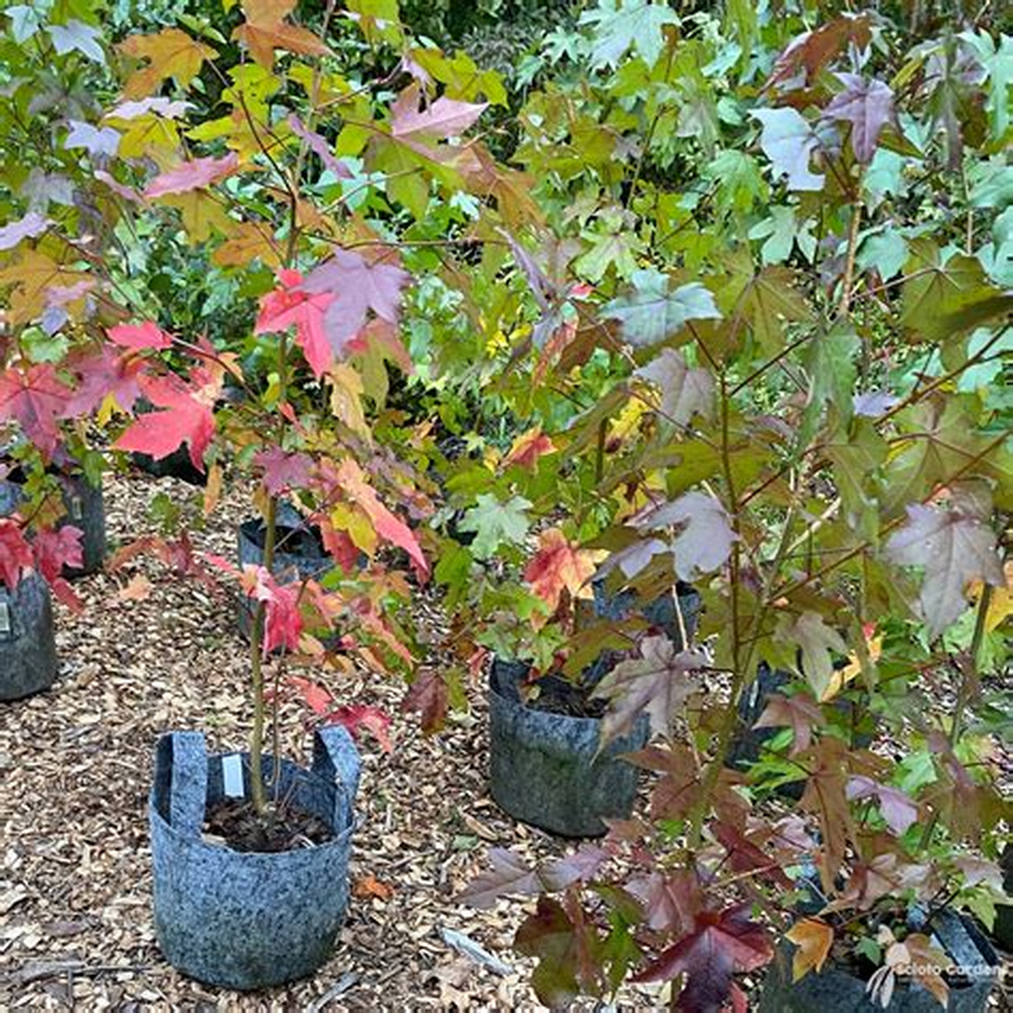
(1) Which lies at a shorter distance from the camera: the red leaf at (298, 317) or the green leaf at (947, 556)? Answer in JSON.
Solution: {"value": "green leaf"}
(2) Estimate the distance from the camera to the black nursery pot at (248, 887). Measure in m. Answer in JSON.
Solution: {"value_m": 2.27}
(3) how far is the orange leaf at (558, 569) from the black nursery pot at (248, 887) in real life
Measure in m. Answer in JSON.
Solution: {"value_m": 0.71}
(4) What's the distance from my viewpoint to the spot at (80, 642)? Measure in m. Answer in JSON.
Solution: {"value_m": 3.31}
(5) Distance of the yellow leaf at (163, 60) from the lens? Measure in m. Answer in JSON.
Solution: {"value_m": 1.90}
